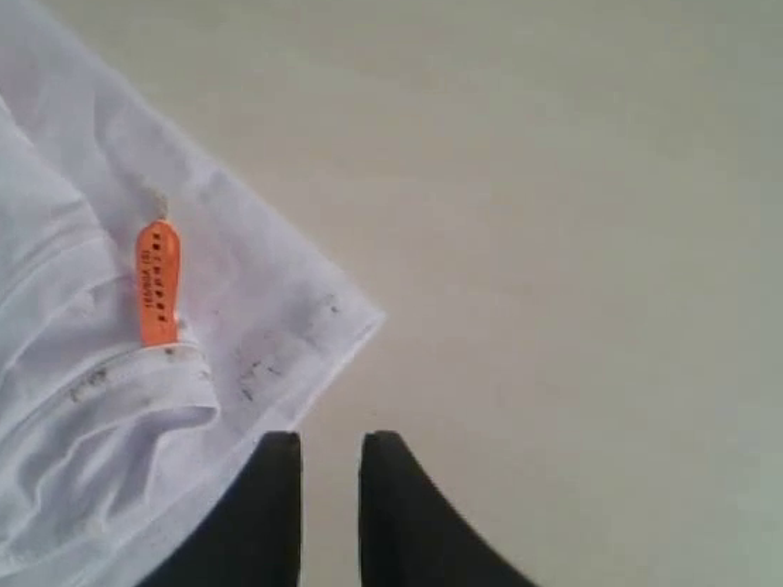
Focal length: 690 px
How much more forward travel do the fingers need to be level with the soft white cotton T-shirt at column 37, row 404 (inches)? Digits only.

5.5

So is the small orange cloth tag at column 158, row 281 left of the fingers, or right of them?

left

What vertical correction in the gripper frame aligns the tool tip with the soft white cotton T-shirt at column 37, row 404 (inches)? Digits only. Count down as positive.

2.5

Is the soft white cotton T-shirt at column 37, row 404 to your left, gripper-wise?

yes

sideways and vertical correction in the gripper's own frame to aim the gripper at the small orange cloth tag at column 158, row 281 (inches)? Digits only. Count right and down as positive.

(-2.7, 1.1)

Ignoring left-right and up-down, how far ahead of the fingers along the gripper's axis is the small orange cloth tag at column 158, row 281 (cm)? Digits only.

17.5

